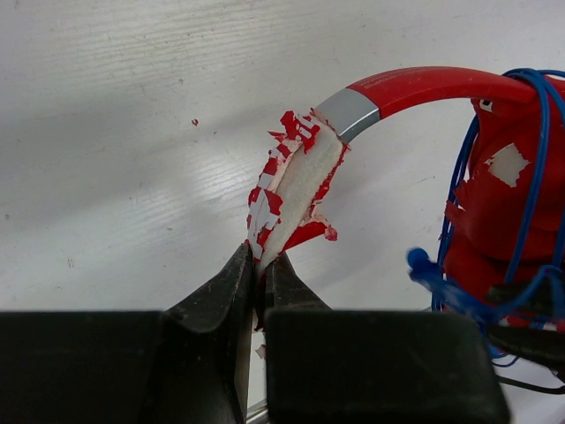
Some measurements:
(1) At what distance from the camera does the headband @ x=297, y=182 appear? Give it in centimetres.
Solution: 11.0
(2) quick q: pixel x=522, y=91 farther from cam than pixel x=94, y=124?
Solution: no
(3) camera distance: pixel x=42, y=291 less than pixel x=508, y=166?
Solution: no
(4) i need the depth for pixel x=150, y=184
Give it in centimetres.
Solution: 23.1
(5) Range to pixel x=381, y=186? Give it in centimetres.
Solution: 31.1
